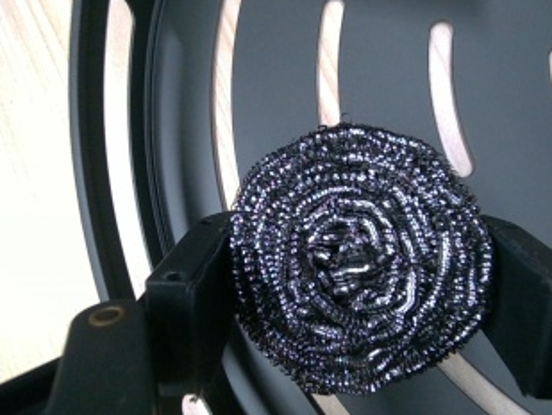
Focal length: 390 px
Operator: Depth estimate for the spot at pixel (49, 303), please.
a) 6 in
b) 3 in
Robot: a
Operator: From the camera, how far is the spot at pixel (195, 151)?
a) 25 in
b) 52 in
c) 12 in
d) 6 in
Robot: d
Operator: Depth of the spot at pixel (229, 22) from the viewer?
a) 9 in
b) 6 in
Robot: b
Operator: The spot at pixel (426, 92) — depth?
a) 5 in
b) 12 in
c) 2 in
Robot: a
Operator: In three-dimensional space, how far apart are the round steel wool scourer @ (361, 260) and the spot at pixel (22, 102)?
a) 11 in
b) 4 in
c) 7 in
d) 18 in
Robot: c
